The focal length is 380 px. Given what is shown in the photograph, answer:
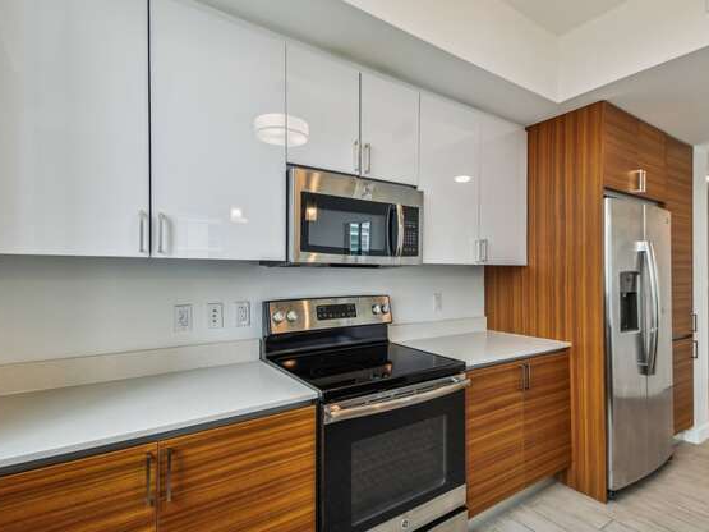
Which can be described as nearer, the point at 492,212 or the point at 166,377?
the point at 166,377

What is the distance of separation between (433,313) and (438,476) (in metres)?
1.04

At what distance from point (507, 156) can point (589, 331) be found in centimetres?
115

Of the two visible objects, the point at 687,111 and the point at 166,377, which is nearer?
the point at 166,377

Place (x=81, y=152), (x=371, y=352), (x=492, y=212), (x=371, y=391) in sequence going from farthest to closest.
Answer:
(x=492, y=212) > (x=371, y=352) > (x=371, y=391) > (x=81, y=152)

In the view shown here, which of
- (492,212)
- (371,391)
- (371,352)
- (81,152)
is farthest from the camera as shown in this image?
(492,212)

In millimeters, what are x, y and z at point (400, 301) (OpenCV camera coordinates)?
(281, 214, 2313)

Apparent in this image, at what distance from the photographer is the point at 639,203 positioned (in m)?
2.25

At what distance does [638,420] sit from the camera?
2.21m

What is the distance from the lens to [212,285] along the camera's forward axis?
5.64ft

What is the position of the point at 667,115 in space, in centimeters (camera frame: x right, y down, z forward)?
(194, -93, 233)

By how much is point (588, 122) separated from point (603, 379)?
147 cm

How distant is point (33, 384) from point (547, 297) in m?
2.57

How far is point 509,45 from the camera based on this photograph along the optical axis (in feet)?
6.23

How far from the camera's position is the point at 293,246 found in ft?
5.06

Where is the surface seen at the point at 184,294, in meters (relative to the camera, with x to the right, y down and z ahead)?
(-0.73, 0.12, 1.65)

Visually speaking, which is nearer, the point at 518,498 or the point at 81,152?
the point at 81,152

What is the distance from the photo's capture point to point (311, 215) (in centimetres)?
159

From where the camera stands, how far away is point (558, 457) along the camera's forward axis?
2.18 m

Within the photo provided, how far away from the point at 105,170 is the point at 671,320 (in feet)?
10.8

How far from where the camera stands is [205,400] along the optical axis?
126 cm

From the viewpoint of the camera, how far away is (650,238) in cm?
232

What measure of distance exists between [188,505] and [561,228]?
7.57 ft
